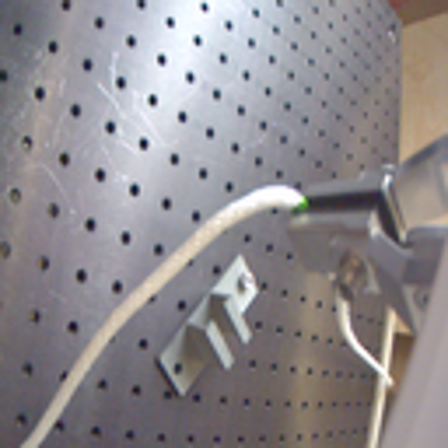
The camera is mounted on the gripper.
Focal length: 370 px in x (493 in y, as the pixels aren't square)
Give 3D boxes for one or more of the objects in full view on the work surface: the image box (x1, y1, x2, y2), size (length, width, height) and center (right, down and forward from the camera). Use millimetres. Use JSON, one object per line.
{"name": "gray metal bracket", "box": [158, 256, 259, 396], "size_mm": [89, 32, 30], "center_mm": [-3, 55, 259]}

